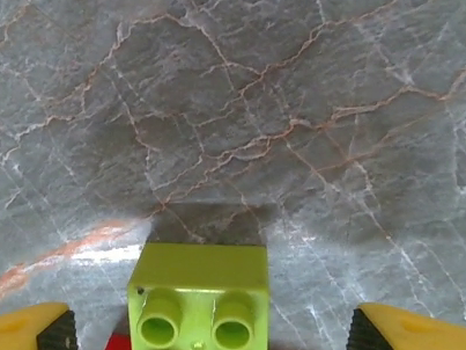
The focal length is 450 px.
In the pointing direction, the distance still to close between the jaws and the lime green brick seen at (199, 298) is 0.006 m.
